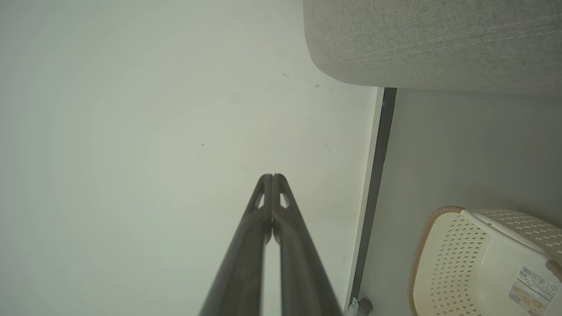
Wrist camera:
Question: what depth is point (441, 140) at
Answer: 20.0 inches, roughly.

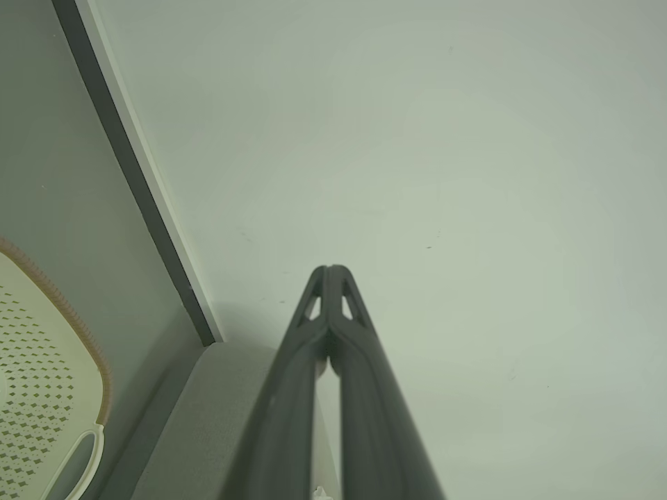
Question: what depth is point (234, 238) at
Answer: 27.4 inches, roughly.

